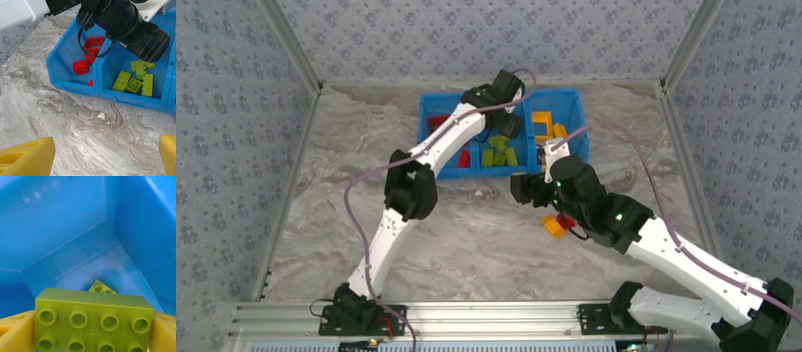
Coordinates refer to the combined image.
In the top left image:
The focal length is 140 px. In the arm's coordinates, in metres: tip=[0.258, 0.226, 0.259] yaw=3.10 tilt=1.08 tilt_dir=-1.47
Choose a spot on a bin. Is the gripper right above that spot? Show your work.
Bin: pixel (133, 101)
Where the gripper would land: (138, 173)
Gap right in the image ≈ 0.012 m (measured parallel to the ground, though from here the point appears left of the landing spot)
Gap up in the image ≈ 0.135 m
Image right, in the arm's axes = (cos(yaw), sin(yaw)) = (cos(3.10), sin(3.10)) = (-0.999, 0.042)
Image up, in the arm's axes = (-sin(yaw), cos(yaw)) = (-0.042, -0.999)
Move = gap right * image right + gap up * image up = 0.012 * (-0.999, 0.042) + 0.135 * (-0.042, -0.999) = (-0.018, -0.134) m
Goal = tip + move = (0.258, 0.226) + (-0.018, -0.134) = (0.240, 0.092) m
Distance to move = sqrt((-0.018)^2 + (-0.134)^2) = 0.135 m
Lined up (within 0.02 m)? 0.135 >= 0.02, so no
